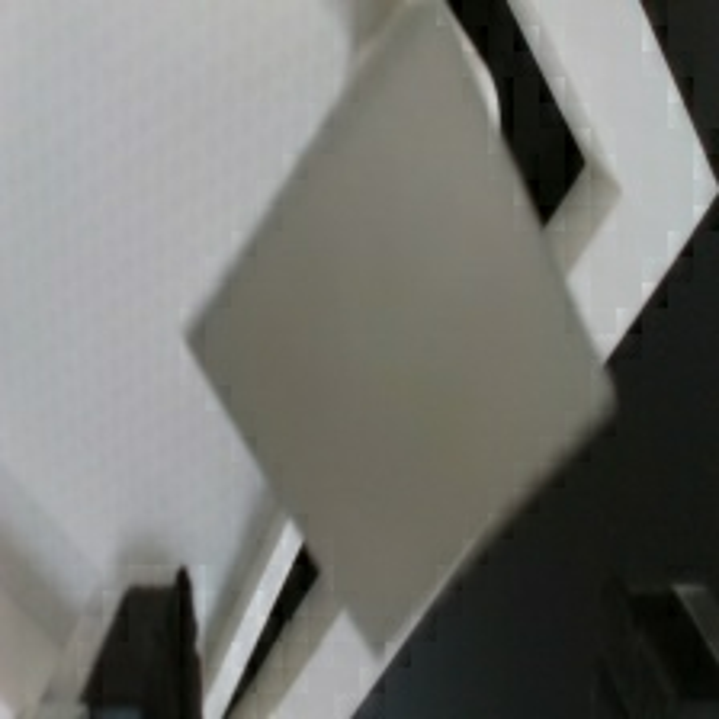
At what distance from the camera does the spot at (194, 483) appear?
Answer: 19.7 cm.
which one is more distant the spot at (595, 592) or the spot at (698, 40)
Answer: The spot at (595, 592).
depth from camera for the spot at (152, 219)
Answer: 17.8 cm.
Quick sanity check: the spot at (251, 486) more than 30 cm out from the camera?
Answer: No.
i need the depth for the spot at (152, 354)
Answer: 18.8 cm.
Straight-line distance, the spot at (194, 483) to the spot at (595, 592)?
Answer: 16.0 cm.
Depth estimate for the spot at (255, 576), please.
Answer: 19.2 cm.
